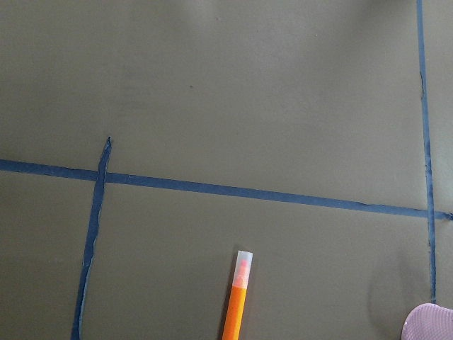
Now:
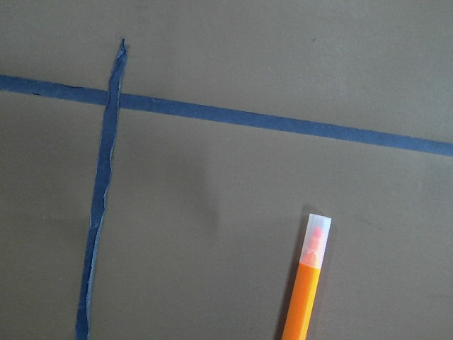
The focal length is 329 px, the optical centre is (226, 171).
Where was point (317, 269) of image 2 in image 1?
[244, 289]
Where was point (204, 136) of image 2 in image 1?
[164, 199]
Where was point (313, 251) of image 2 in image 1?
[240, 276]
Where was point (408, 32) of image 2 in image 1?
[299, 126]
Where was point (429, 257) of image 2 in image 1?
[323, 278]
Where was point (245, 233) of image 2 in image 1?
[193, 266]
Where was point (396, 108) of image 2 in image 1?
[294, 176]
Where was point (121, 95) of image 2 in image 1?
[107, 173]
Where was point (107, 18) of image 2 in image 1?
[97, 122]
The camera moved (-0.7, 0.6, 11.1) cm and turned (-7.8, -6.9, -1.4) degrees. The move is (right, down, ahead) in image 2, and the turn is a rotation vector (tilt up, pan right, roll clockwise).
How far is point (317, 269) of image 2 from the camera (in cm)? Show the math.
Match in image 1: (244, 289)
Lens distortion: small
Without the rotation = (244, 289) rotated by (7.8, 6.9, 1.4) degrees = (280, 243)
Disparity in x = 280 - 317 = -37 px
Pixels from centre = 280 - 226 = 54 px
Depth = (focal length · move right - pixels from centre · move ahead) / disparity = (329 · (-0.7) - 54 · 11.1) / (-37) = (-230.3 - 599.4) / (-37) = -829.7 / (-37) = 22.4 cm
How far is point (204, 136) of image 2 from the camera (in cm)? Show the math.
Match in image 1: (164, 199)
Lens distortion: small
Without the rotation = (164, 199) rotated by (7.8, 6.9, 1.4) degrees = (204, 153)
Disparity in y = 153 - 136 = 17 px
Pixels from centre = 153 - 171 = -18 px
Depth = (focal length · move down - pixels from centre · move ahead) / disparity = (329 · 0.6 - (-18) · 11.1) / 17 = (197.4 - (-199.8)) / 17 = 397.2 / 17 = 23.4 cm
